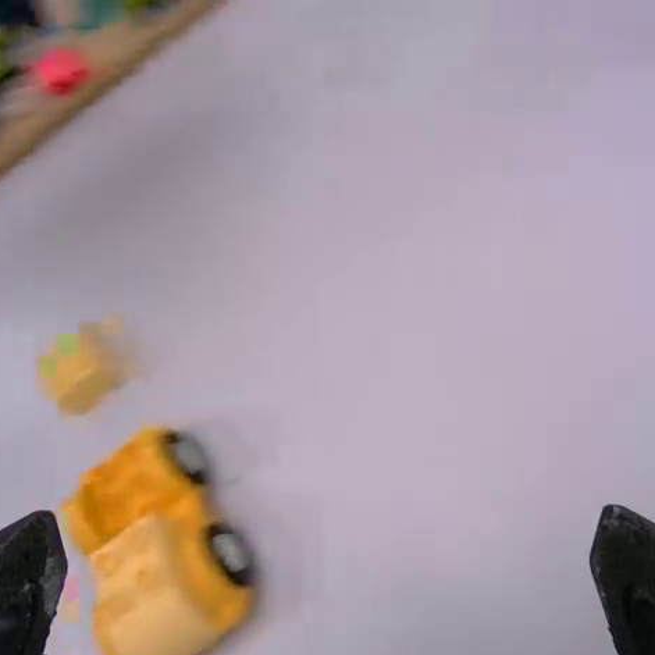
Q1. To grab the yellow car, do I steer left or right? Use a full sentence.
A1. The yellow car lies to the gripper's left.

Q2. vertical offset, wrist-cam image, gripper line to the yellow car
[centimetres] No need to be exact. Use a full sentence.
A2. In the wrist view, the vertical jog that puts the tool tip in line with the yellow car is 9cm down.

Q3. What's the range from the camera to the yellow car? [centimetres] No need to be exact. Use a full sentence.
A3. From the lens, the yellow car is about 20cm away.

